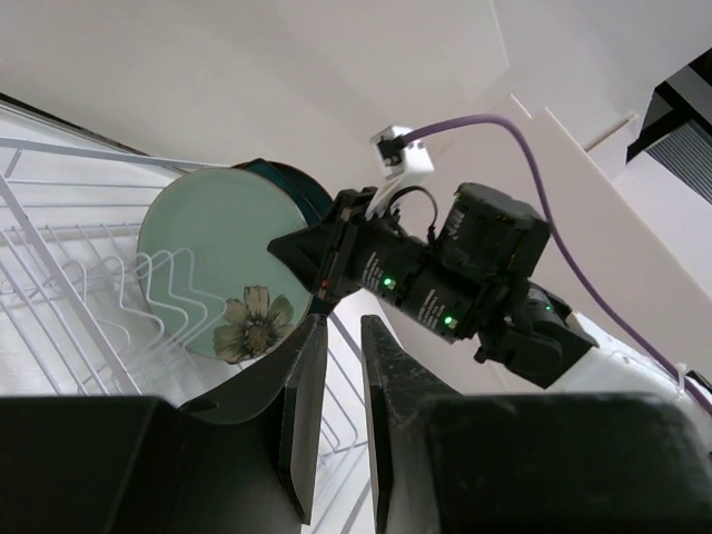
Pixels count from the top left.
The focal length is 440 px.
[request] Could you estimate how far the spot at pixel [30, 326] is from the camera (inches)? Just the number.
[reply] 14.5
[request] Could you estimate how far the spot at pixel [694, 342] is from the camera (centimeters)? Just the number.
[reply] 77.3
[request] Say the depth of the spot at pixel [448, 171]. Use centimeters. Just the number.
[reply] 103.2
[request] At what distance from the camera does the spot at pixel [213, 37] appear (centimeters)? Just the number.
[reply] 55.7
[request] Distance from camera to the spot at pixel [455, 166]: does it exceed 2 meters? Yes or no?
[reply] no
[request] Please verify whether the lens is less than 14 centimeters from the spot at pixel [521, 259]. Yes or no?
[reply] no
